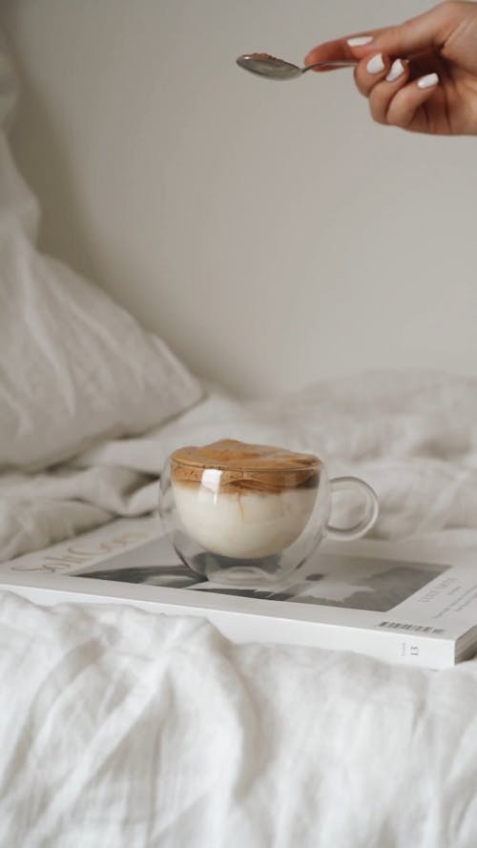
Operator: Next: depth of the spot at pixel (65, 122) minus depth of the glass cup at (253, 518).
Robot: The depth of the spot at pixel (65, 122) exceeds that of the glass cup at (253, 518) by 50.7 centimetres.
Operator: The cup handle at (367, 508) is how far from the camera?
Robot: In camera coordinates, the cup handle at (367, 508) has a depth of 98.6 centimetres.
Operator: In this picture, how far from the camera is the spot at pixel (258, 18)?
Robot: The spot at pixel (258, 18) appears at a camera distance of 137.0 centimetres.
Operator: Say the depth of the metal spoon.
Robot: From where the picture was taken, the metal spoon is about 106.7 centimetres away.
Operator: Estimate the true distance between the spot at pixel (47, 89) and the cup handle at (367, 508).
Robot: The actual distance between the spot at pixel (47, 89) and the cup handle at (367, 508) is close to 59.7 centimetres.
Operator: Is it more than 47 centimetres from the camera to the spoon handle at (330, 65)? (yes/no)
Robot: Yes
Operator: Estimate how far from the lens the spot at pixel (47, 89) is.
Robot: The z-distance from the camera to the spot at pixel (47, 89) is 141.9 centimetres.
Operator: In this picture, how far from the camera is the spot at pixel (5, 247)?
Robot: The camera sees the spot at pixel (5, 247) at a depth of 121.4 centimetres.
